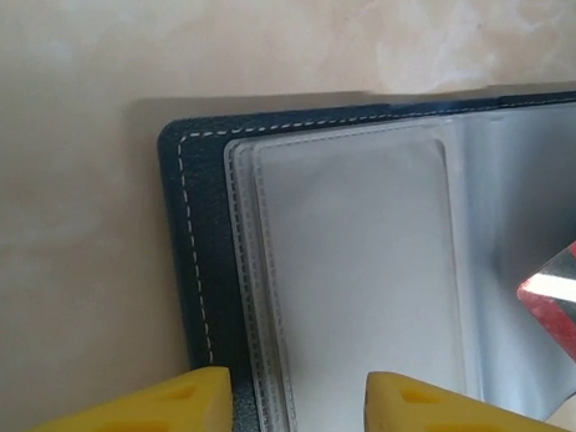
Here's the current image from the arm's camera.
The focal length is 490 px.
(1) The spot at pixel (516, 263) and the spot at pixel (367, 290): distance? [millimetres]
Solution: around 55 millimetres
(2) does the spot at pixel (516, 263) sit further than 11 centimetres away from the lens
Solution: yes
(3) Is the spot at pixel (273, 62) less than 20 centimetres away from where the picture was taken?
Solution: yes
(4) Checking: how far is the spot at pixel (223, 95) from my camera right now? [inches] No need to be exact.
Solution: around 4 inches
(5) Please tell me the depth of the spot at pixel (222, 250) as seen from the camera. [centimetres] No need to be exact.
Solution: around 10 centimetres
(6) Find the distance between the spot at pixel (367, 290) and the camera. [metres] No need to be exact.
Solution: around 0.12 metres
